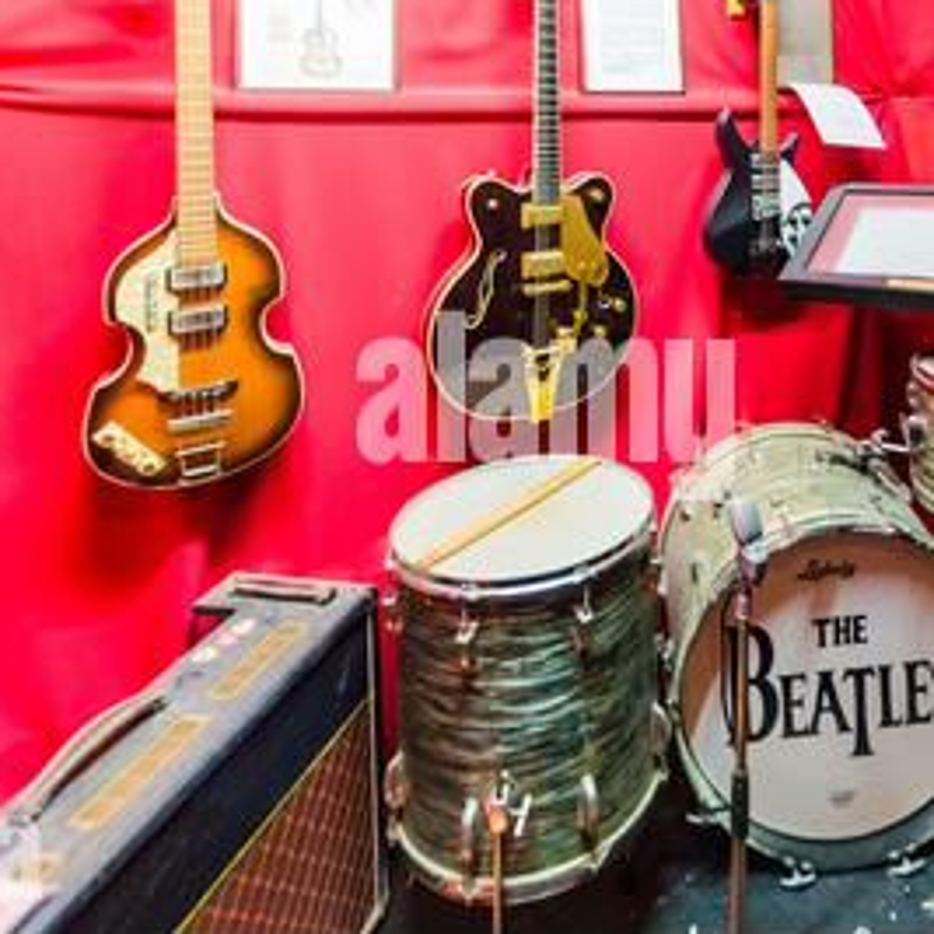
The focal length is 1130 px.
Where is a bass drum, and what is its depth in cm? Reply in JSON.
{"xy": [830, 652], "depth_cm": 180.2}
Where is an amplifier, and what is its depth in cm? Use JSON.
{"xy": [197, 795], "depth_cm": 133.5}
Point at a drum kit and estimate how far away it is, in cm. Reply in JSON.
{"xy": [729, 638], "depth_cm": 175.3}
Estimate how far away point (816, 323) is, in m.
2.446
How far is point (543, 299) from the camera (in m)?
2.028
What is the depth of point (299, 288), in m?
1.906
